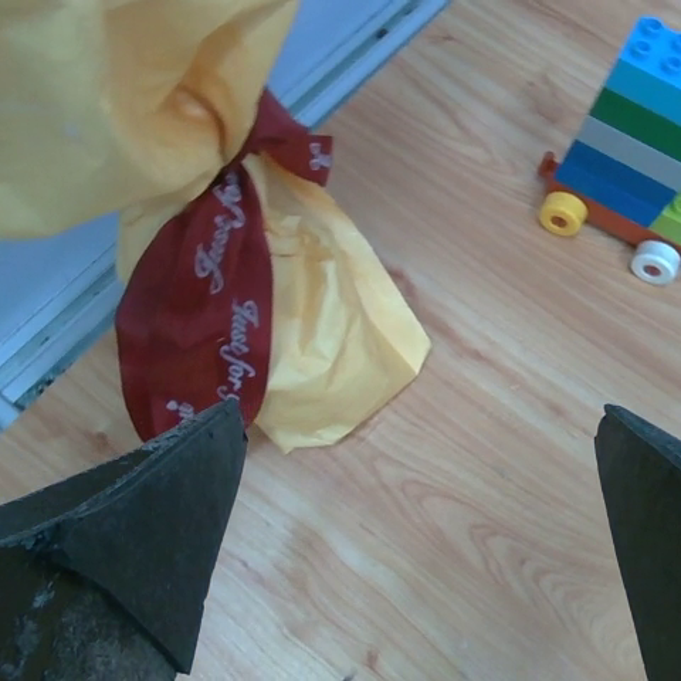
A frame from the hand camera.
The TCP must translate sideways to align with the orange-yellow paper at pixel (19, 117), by 9cm left.
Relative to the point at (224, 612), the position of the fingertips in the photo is higher.
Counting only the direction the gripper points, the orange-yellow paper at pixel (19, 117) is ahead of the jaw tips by 4cm.
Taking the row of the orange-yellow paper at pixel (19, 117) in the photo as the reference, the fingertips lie below it.
